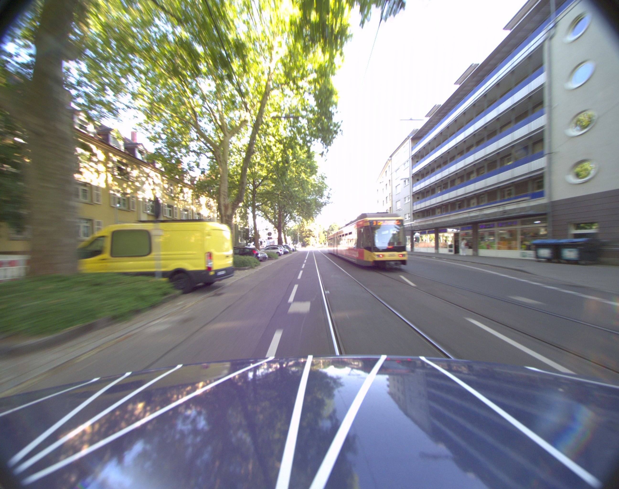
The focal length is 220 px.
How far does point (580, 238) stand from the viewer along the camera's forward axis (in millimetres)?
13959

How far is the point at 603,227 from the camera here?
11.4 m

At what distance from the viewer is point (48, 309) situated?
12.9ft

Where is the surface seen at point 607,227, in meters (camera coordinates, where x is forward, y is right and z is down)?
(11.31, 15.43, -1.00)

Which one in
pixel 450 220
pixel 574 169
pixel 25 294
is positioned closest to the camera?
pixel 25 294

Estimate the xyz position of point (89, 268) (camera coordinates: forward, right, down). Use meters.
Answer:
(7.27, -7.39, 0.72)

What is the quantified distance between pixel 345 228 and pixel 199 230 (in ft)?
43.0

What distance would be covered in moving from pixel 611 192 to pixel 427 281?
1156 cm

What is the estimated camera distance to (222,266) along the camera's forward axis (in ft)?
26.3

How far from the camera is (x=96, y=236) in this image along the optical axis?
24.2 feet

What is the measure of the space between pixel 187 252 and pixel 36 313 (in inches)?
142

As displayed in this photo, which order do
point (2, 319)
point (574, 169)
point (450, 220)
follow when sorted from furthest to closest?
point (450, 220), point (574, 169), point (2, 319)

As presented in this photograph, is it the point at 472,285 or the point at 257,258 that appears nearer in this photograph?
the point at 472,285

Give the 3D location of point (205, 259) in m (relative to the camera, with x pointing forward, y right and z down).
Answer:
(7.18, -3.48, 0.43)

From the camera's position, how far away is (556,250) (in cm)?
1272

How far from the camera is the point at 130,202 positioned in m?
21.1

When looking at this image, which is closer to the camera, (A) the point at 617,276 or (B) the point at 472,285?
(B) the point at 472,285

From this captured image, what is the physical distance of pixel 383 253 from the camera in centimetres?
1123

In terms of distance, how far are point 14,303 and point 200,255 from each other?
3.73 m

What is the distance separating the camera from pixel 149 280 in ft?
23.6

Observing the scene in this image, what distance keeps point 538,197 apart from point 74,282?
2359 cm

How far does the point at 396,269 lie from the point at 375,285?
295 cm

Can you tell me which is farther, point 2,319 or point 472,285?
point 472,285
